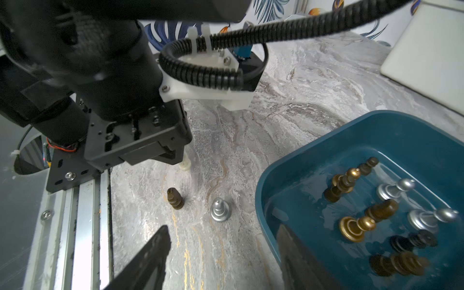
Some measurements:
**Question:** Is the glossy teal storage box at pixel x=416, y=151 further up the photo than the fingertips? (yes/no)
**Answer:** Yes.

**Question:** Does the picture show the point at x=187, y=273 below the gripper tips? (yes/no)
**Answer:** Yes.

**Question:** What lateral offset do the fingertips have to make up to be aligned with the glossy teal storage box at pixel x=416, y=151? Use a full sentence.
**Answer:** Seen from the wrist camera, the glossy teal storage box at pixel x=416, y=151 is offset from the fingertips by 25.2 cm to the right.

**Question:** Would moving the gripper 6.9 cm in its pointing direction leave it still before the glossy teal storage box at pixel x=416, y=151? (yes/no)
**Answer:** Yes

